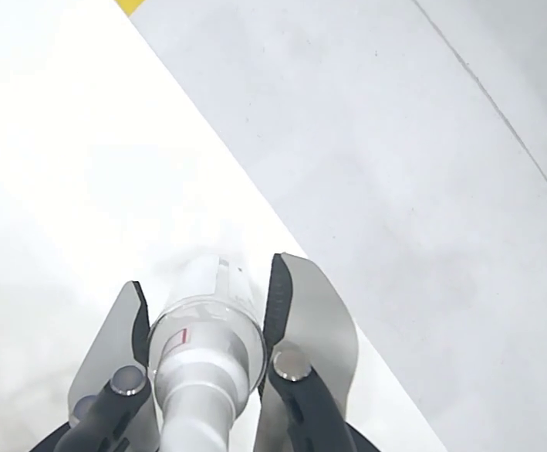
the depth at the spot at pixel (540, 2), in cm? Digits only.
81.2
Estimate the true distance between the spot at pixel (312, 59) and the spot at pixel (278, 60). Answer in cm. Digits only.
6.5
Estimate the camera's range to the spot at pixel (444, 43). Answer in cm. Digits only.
79.6
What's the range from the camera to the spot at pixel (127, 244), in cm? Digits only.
21.5
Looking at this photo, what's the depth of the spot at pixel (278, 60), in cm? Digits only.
76.7
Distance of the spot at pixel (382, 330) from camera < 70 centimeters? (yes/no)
no
